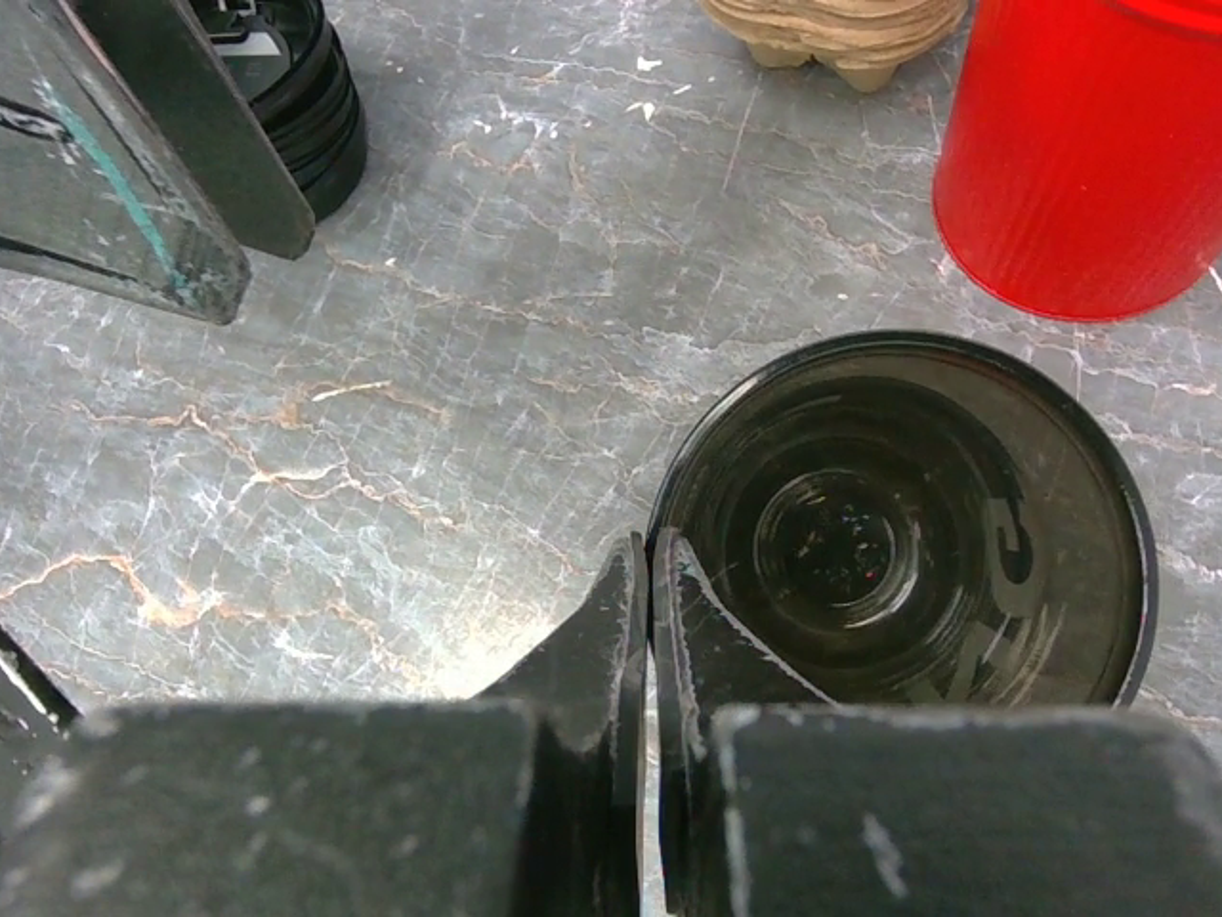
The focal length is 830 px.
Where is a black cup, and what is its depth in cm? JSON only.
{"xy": [900, 501], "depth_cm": 18.8}
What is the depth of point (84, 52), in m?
0.127
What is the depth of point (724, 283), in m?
0.325
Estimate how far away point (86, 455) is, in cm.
34.8
